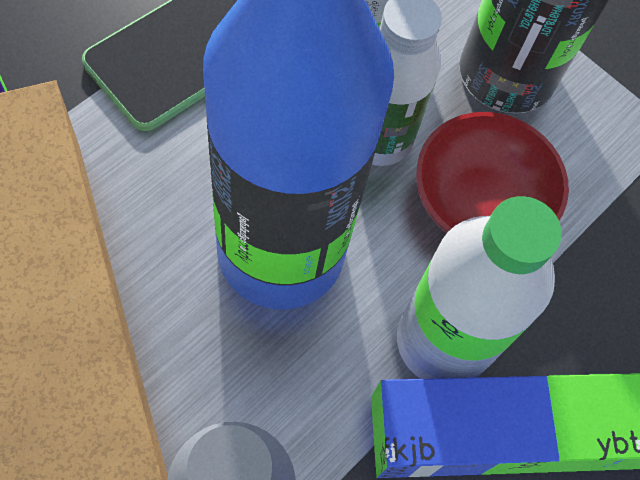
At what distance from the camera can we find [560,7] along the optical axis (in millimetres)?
462

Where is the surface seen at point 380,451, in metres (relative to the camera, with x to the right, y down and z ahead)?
(0.031, 0.110, 0.449)

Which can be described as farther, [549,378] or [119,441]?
[549,378]

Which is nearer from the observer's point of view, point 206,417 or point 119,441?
point 119,441

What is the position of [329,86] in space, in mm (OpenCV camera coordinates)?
(3, -55, 310)

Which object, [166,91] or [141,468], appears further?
[166,91]

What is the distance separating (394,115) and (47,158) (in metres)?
0.19

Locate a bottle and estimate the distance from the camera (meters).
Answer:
[480, 290], 0.376 meters

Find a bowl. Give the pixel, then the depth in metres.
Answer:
(487, 168), 0.541 metres

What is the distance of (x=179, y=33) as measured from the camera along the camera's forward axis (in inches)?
21.96

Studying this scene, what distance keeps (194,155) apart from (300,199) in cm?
18.4

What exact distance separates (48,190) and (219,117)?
0.470 feet

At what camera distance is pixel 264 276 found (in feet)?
1.48

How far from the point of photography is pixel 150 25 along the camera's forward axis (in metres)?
0.56

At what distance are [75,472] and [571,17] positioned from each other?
1.127 feet

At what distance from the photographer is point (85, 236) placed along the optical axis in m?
0.43

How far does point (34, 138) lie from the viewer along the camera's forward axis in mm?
447

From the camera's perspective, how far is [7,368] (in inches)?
15.71

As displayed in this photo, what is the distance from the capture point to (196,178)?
0.53m
